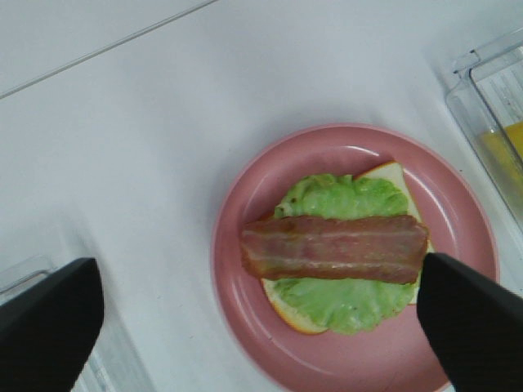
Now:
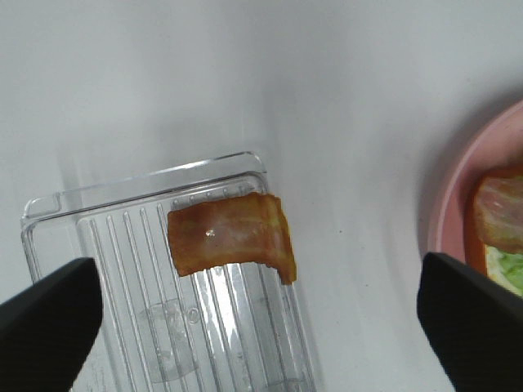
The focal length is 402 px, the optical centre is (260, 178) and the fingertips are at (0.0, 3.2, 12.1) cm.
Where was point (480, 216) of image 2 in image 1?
[246, 256]
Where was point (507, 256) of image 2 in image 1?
[279, 282]
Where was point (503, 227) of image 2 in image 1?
[266, 260]
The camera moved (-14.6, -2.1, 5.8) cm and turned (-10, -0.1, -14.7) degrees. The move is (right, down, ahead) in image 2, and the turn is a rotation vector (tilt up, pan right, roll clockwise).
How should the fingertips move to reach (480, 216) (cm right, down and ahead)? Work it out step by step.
Same point in image 1: (246, 256)
Lens distortion: small
With the camera's turn undone = (246, 256) rotated by (10, 0.1, 14.7) degrees = (237, 180)
Parallax in x = 237 − 480 = -243 px
Pixels from centre = 237 − 260 = -23 px
Depth = (focal length × move right − pixels from centre × move ahead) / parallax = (402 × (-14.6) − (-23) × 5.8) / (-243) = (-5869.2 − (-133.4)) / (-243) = -5735.8 / (-243) = 23.6 cm
Right of the camera = (x − centre x) × depth / focal length = (480 − 260) × 23.6 / 402 = 12.9 cm
Down from the camera = (y − centre y) × depth / focal length = (216 − 178) × 23.6 / 402 = 2.2 cm
Offset = (right, down, depth) − fingertips = (12.9, 2.2, 23.6) − (0.0, 3.2, 12.1) = (12.9, -1.0, 11.5) cm
Between the fingers? no
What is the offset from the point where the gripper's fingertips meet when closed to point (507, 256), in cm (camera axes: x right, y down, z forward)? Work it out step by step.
Same point in image 1: (279, 282)
Lens distortion: small
With the camera's turn undone = (279, 282) rotated by (10, 0.1, 14.7) degrees = (262, 212)
Parallax in x = 262 − 507 = -245 px
Pixels from centre = 262 − 260 = 2 px
Depth = (focal length × move right − pixels from centre × move ahead) / parallax = (402 × (-14.6) − 2 × 5.8) / (-245) = (-5869.2 − 11.6) / (-245) = -5880.8 / (-245) = 24.0 cm
Right of the camera ≈ 14.6 cm
Down from the camera ≈ 4.6 cm
Offset = (right, down, depth) − fingertips = (14.6, 4.6, 24.0) − (0.0, 3.2, 12.1) = (14.6, 1.4, 11.9) cm
Between the fingers? no
